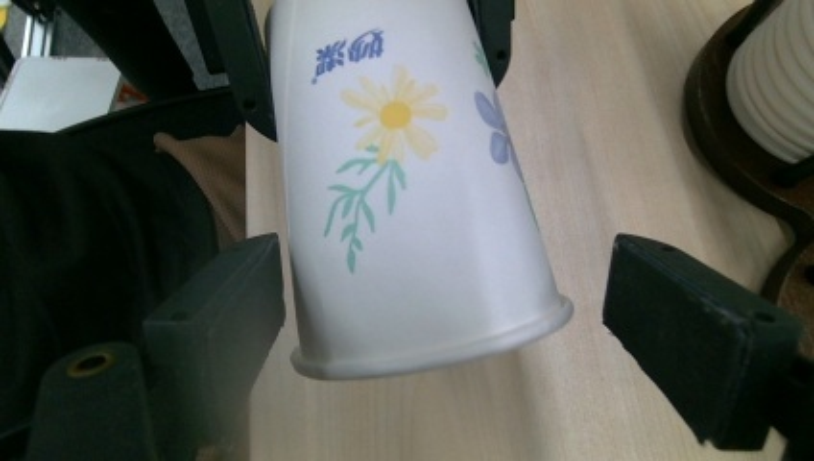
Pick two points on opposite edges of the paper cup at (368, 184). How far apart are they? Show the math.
Actual size ≈ 4.8 cm
Opposite edges: (286, 191), (519, 174)
Size in pixels = √((519 - 286)² + (191 - 174)²) = 234 px
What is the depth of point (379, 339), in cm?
7.1
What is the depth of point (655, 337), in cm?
8.0
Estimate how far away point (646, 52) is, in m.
0.19
